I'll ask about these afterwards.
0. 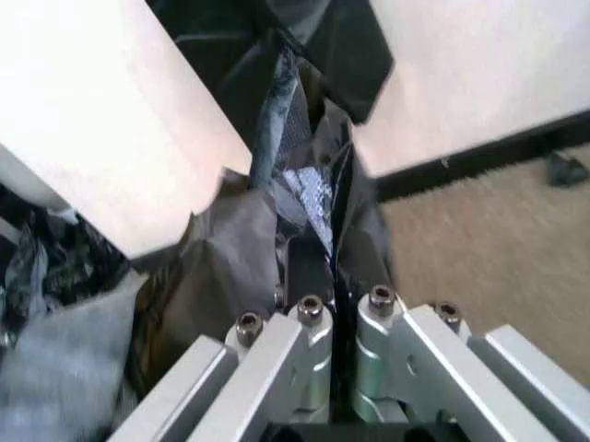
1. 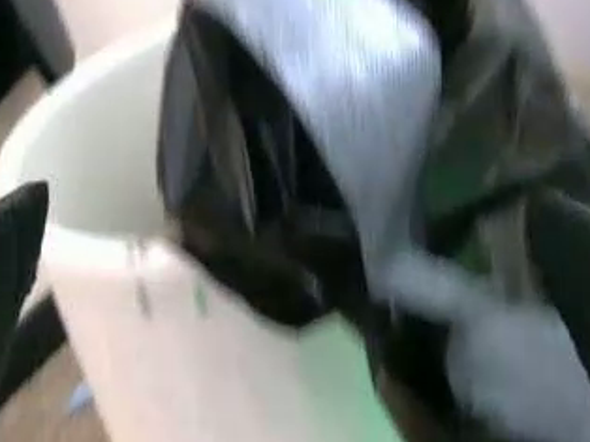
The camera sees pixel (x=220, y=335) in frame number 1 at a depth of 0.226 m.
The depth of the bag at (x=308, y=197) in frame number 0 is 0.114 m.
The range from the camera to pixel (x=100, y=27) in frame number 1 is 0.629 m.
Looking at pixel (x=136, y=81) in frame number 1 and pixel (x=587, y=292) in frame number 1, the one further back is pixel (x=136, y=81) in frame number 1.
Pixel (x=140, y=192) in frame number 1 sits 0.389 m from the camera.
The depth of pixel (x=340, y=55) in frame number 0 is 0.361 m.
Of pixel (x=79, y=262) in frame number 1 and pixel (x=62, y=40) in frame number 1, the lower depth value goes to pixel (x=79, y=262) in frame number 1.
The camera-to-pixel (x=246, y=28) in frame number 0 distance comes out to 0.343 m.
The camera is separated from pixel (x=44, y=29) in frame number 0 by 0.439 m.
